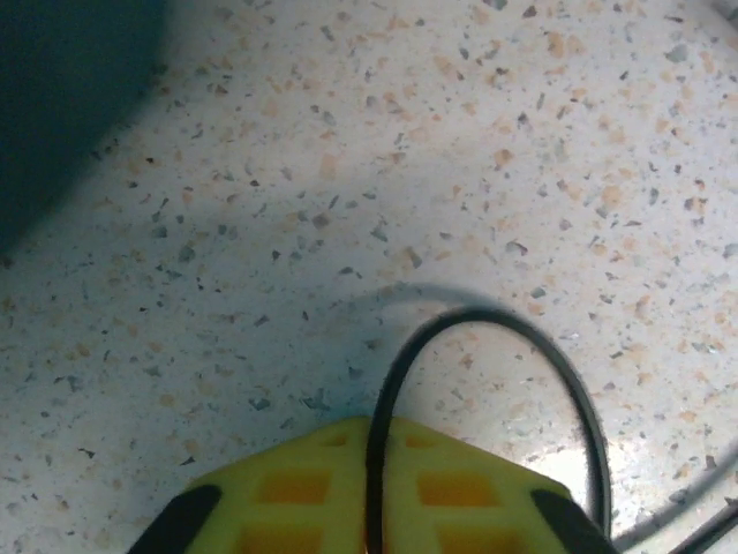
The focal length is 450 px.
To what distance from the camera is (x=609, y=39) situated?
9.4 cm

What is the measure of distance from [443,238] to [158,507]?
84 mm

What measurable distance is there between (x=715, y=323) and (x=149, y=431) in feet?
0.406

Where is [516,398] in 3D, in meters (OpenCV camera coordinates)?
(0.031, 0.026, 0.096)

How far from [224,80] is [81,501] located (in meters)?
0.095

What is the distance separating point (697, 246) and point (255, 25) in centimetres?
10.4

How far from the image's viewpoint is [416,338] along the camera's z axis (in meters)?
0.095

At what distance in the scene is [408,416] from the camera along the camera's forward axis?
0.314 ft

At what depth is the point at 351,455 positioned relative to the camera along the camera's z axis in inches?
2.88

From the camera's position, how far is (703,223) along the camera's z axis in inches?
3.74

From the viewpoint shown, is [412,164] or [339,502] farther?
[412,164]

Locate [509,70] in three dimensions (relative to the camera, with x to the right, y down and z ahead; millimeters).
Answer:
(29, -43, 94)

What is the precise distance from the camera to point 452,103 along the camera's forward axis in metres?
0.094

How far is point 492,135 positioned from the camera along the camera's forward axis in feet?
0.308

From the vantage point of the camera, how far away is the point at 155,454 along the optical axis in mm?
96

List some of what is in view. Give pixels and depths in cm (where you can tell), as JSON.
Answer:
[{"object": "speckled table", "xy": [347, 139], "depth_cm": 9.4}, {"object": "black cable", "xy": [490, 315]}]

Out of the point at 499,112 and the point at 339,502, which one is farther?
the point at 499,112

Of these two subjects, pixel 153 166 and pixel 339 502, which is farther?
pixel 153 166
